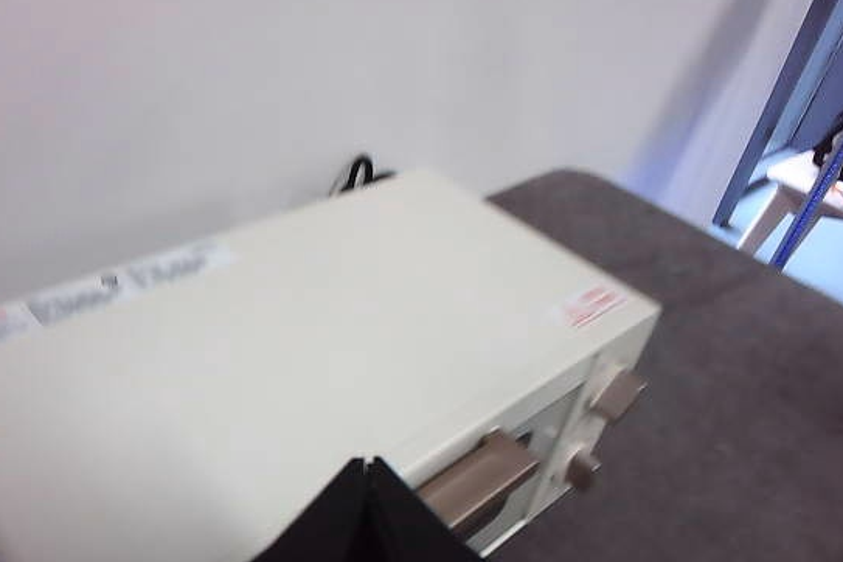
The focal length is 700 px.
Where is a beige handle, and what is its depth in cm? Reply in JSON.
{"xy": [477, 488], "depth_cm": 32.4}
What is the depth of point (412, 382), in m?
0.35
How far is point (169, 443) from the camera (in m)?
0.31
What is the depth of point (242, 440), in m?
0.31
